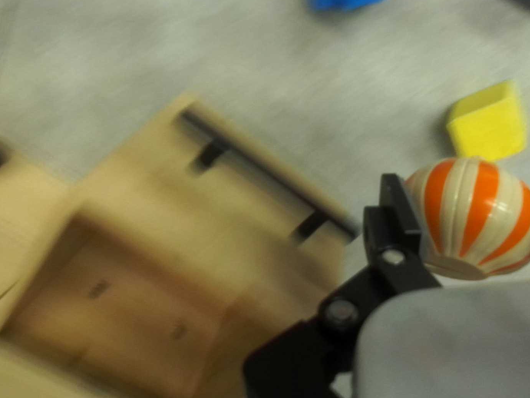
Rotating the picture 90 degrees counterclockwise, which would sit farther right, the yellow textured toy or the orange-striped egg located at (478, 205)?
the orange-striped egg
Compared with the yellow textured toy, does the orange-striped egg located at (478, 205) have more room between it and the photo's top edge?
yes
If an editor dragged the two together until they overlapped, respecting occlusion by depth, which of the orange-striped egg located at (478, 205) or the yellow textured toy would stay fully visible?
the orange-striped egg
